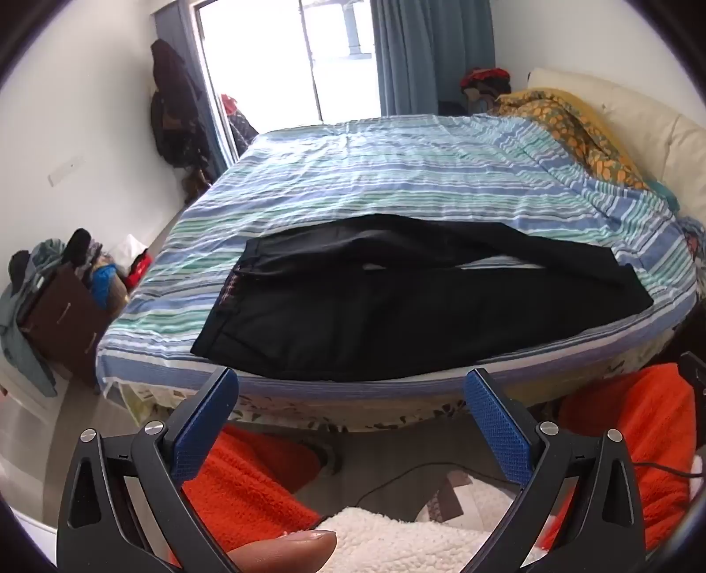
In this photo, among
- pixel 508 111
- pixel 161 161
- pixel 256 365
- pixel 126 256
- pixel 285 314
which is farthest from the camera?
pixel 161 161

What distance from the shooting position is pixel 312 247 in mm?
540

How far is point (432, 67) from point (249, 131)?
2.326 meters

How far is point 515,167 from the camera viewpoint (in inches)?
32.67

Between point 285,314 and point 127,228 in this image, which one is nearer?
point 285,314

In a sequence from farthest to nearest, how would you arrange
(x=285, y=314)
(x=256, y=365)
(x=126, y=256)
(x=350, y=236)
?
(x=126, y=256)
(x=350, y=236)
(x=285, y=314)
(x=256, y=365)

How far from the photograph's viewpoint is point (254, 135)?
291.6cm

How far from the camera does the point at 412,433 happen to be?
67.9 cm

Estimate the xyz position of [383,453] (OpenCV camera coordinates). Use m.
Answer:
(0.089, 0.444, 0.649)

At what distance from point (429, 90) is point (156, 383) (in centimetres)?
263.0

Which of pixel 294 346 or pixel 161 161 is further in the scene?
pixel 161 161

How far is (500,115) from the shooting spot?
4.042ft

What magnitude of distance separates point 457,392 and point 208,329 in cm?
40.5

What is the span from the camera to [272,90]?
2.374m

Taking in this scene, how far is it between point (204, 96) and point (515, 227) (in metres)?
2.935

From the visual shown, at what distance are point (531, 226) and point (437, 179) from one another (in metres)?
0.355

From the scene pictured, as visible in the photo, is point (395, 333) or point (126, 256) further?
point (126, 256)

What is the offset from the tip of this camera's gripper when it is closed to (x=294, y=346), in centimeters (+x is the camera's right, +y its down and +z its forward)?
(-8.0, 4.3, 24.9)

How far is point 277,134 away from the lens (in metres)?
1.489

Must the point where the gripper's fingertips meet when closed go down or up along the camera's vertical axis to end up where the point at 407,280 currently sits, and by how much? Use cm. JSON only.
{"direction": "up", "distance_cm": 5.5}

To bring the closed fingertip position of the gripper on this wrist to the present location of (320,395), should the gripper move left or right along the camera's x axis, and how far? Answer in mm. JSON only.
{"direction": "left", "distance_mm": 42}

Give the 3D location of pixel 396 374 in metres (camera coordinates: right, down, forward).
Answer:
(0.060, 0.109, 0.347)

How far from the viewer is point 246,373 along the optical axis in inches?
14.42

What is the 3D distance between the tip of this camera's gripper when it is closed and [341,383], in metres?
0.242

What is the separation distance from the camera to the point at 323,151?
1.124 metres

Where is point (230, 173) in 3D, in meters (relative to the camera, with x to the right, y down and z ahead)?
(-0.542, -0.540, 1.062)

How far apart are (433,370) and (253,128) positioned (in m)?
3.620
